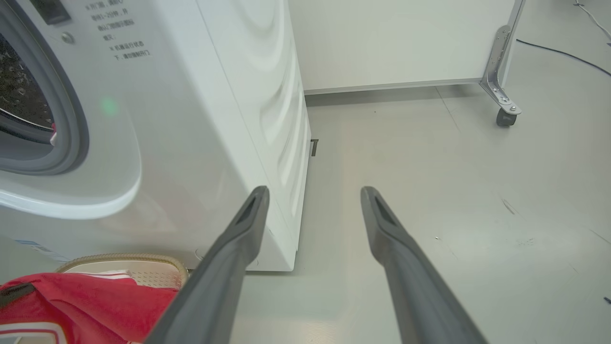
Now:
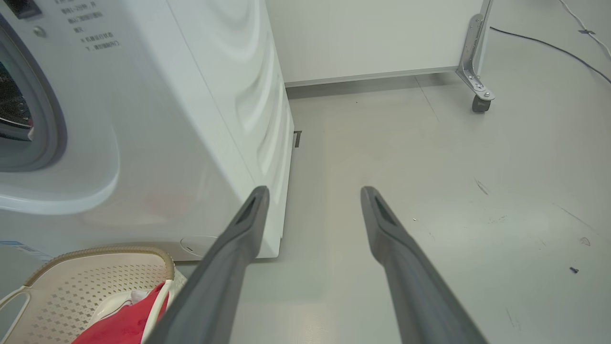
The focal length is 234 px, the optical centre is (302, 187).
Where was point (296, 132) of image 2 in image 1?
[313, 140]
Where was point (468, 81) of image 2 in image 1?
[493, 94]
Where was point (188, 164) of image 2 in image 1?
[210, 175]
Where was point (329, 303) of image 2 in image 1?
[344, 322]
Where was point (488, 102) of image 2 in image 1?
[514, 116]
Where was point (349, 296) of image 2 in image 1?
[366, 316]
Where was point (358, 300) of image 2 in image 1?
[375, 321]
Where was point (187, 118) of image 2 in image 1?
[213, 130]
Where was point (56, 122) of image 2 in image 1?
[79, 128]
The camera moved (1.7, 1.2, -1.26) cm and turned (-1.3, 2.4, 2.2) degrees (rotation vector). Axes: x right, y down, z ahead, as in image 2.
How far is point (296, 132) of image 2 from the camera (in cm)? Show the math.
Match in image 1: (313, 140)
Lens distortion: small
Corrected for the turn = (313, 140) rotated by (1.3, -2.4, -2.2) degrees = (301, 134)
Disparity in x = 301 − 296 = 5 px, too small to triangulate
Depth by eye ≈ 79.1 cm
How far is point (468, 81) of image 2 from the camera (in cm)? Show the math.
Match in image 1: (493, 94)
Lens distortion: too large to triangulate
Depth by eye ≈ 72.9 cm
